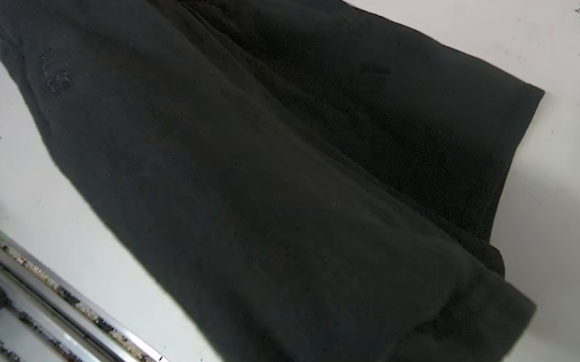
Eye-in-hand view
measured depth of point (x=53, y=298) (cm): 44.3
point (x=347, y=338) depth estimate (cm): 8.9
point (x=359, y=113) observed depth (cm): 44.7
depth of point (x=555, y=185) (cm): 38.9
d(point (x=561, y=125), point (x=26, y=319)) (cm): 60.2
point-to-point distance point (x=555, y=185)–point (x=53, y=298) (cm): 53.5
